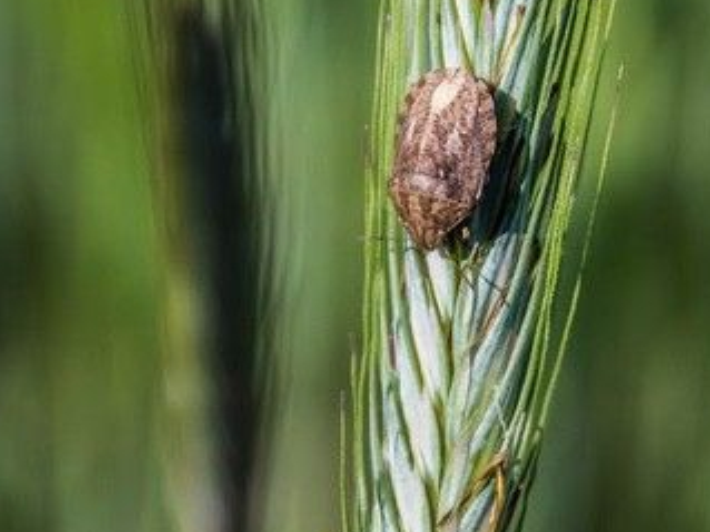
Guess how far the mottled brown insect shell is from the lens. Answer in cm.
It's roughly 14.5 centimetres from the lens.
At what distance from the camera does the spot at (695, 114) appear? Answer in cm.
That's 18.4 centimetres.
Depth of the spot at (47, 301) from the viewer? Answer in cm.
Estimated at 18.0 centimetres.
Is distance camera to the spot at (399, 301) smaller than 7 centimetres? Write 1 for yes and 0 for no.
0
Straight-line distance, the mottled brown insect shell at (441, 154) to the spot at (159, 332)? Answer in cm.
4.3 centimetres or so.
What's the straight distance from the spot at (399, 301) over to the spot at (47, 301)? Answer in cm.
approx 4.0 centimetres
